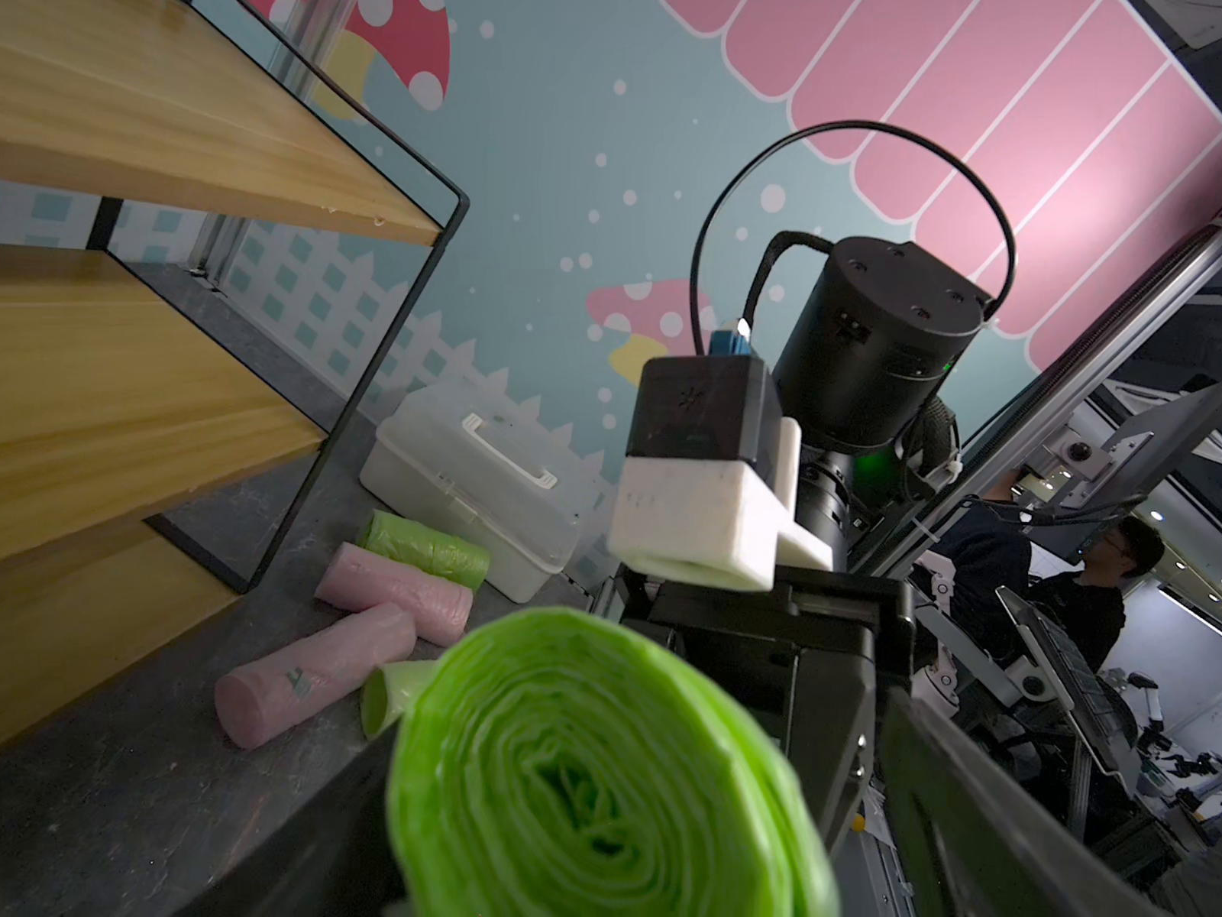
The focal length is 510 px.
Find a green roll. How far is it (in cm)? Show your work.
Location: (589, 788)
Edges: (392, 762), (787, 762)
Apparent span = 787 − 392 = 395 px
Actual span ≈ 5.2 cm
Depth = focal length × actual span ÷ apparent span = 510 × 5.2 ÷ 395 = 6.7 cm
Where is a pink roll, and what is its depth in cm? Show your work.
Location: (279, 689)
Edges: (300, 640), (334, 701)
Apparent span = √((334 − 300)² + (701 − 640)²) = 70 px
Actual span ≈ 5.0 cm
Depth = focal length × actual span ÷ apparent span = 510 × 5.0 ÷ 70 = 36.4 cm
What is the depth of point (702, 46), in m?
0.623
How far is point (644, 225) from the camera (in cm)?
68.0
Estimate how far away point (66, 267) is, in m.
0.333
